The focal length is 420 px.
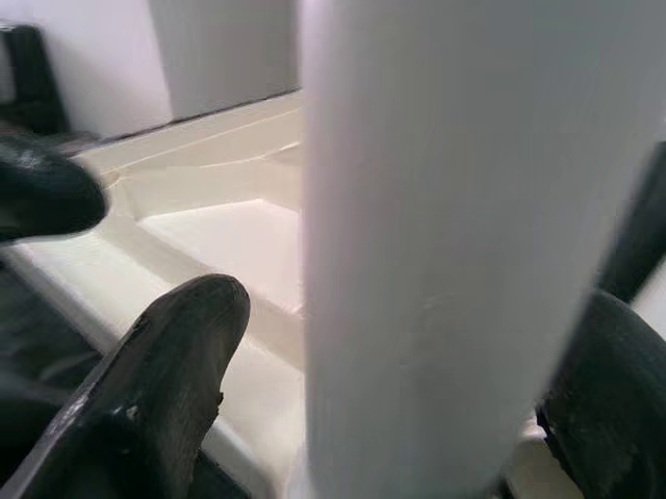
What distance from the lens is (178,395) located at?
63mm

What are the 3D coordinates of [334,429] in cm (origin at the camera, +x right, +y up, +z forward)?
(0.0, -3.2, 7.2)

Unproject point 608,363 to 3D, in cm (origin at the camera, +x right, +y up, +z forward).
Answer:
(4.2, -1.8, 6.5)

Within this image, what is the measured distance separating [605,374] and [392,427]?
0.034 metres

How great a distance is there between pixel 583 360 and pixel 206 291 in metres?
0.067

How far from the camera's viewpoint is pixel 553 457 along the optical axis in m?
0.079

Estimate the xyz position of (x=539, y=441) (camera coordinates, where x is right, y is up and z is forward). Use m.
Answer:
(0.038, -0.037, 0.078)

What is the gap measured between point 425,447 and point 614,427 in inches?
1.12

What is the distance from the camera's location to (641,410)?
0.197 ft

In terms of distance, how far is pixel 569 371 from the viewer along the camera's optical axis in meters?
0.070

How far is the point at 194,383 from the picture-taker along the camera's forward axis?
68 millimetres

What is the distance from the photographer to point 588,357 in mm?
67

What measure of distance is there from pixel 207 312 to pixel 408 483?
0.045 m

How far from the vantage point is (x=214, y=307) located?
79 millimetres

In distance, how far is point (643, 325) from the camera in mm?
70

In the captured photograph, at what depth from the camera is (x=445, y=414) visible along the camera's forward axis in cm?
6.2

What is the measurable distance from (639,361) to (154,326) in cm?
7.5
